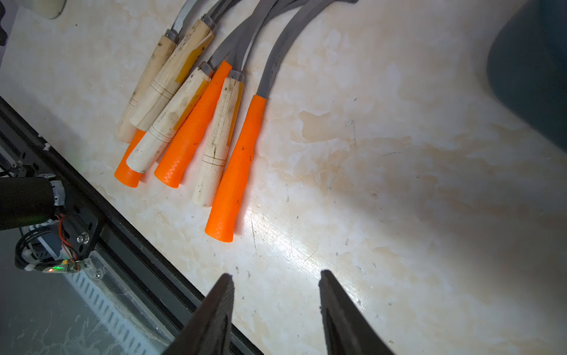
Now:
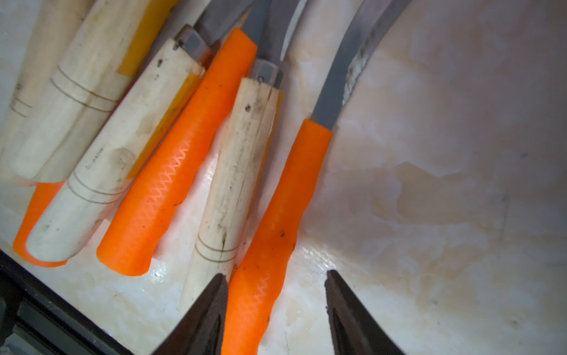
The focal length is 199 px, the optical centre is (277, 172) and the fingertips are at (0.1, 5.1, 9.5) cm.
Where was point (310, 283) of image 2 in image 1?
[264, 186]
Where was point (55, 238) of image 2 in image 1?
[140, 156]
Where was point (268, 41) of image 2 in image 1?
[236, 63]
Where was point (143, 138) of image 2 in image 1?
[182, 108]
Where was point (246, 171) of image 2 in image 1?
[225, 116]
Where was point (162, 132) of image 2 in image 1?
[191, 107]
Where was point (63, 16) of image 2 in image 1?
[156, 64]
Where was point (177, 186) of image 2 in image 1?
[196, 133]
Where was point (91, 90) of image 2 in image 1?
[164, 88]
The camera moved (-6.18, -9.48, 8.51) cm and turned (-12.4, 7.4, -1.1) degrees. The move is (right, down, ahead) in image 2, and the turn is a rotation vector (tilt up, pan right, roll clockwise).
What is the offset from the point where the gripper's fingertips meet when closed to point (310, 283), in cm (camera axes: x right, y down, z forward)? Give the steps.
In image 1: (264, 186)
Lens distortion: small
With the camera's turn undone = (264, 186) rotated by (12.4, -7.4, 1.1) degrees = (238, 142)
Parallax in y = 142 - 283 = -141 px
Pixels from centre = 142 - 172 = -30 px
Depth = (focal length * move down - pixels from centre * move ahead) / parallax = (199 * (-9.48) - (-30) * 8.51) / (-141) = (-1886.52 - (-255.3)) / (-141) = -1631.22 / (-141) = 11.6 cm
Right of the camera ~ 2.0 cm
Down from the camera ~ 6.0 cm
Offset = (right, down, depth) - fingertips = (2.0, 6.0, 11.6) - (0.1, 5.1, 9.5) = (1.9, 0.9, 2.1) cm
Between the fingers? maybe
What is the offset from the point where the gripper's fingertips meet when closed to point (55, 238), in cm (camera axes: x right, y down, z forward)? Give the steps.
In image 1: (140, 156)
Lens distortion: small
With the camera's turn undone = (140, 156) rotated by (12.4, -7.4, 1.1) degrees = (91, 103)
Parallax in y = 103 - 238 = -135 px
Pixels from centre = 103 - 172 = -69 px
Depth = (focal length * move down - pixels from centre * move ahead) / parallax = (199 * (-9.48) - (-69) * 8.51) / (-135) = (-1886.52 - (-587.19)) / (-135) = -1299.33 / (-135) = 9.6 cm
Right of the camera ~ -10.8 cm
Down from the camera ~ 3.0 cm
Offset = (right, down, depth) - fingertips = (-10.8, 3.0, 9.6) - (0.1, 5.1, 9.5) = (-10.9, -2.1, 0.1) cm
Between the fingers? no
